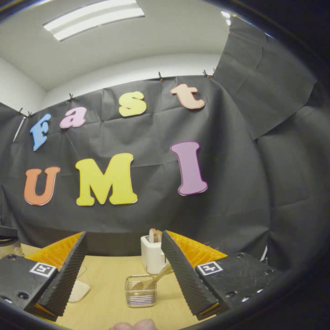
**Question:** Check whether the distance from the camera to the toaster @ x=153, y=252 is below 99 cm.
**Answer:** yes

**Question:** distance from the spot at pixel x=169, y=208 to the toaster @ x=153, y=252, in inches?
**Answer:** About 11.6 in, straight-line.

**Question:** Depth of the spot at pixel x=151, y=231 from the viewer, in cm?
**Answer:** It's 58.5 cm away.

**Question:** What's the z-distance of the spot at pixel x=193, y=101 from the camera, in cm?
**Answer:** 96.4 cm.

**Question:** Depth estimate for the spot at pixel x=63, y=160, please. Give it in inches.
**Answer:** That's 32.1 in.

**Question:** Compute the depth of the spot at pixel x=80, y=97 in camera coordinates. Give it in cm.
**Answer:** The camera is 106.0 cm from the spot at pixel x=80, y=97.

